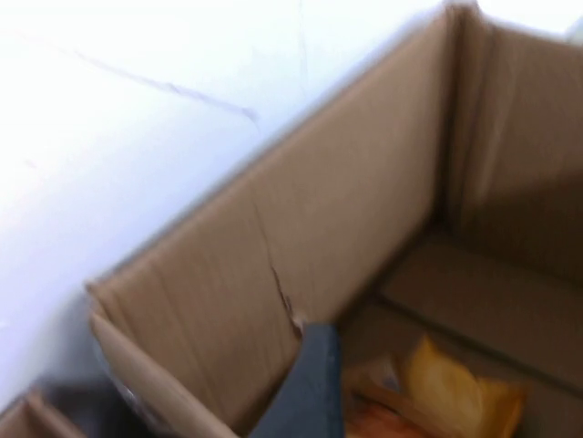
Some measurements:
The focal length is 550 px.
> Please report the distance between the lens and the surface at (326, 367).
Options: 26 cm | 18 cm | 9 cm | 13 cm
9 cm
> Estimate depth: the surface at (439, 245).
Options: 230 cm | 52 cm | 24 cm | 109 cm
52 cm
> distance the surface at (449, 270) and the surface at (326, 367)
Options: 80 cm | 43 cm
43 cm
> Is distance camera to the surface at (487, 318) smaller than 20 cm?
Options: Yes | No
No
